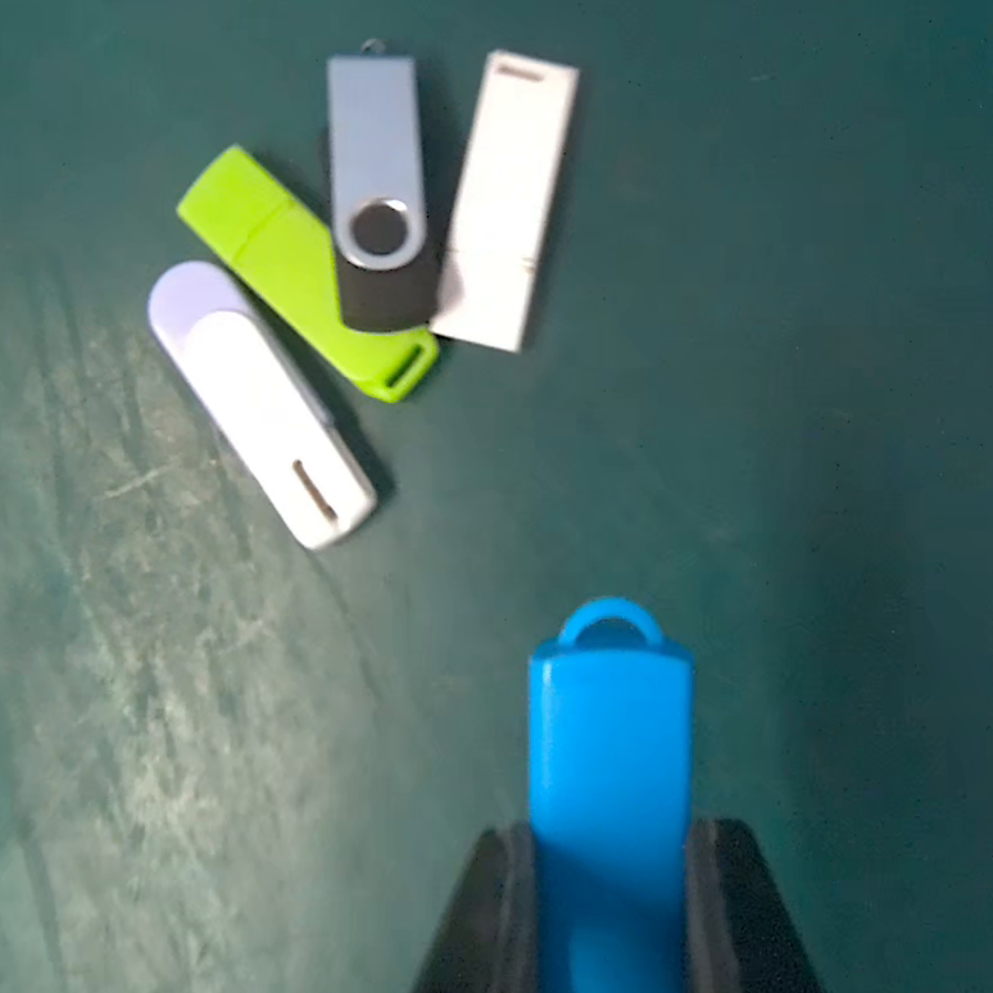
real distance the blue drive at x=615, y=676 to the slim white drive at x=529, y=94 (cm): 12.4
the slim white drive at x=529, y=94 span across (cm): 1.9
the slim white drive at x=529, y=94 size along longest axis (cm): 5.7
